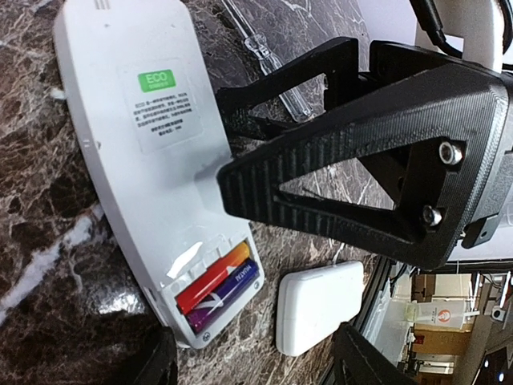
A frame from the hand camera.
Does the distance from the fingertips to the orange-red battery seen at x=221, y=268, in a straight line, come to more than 2 cm? (Y/N)
Y
Can you tell me whether the blue-purple battery seen at x=228, y=290 is more than 1 cm from the gripper's fingertips in a straight line? (Y/N)
Y
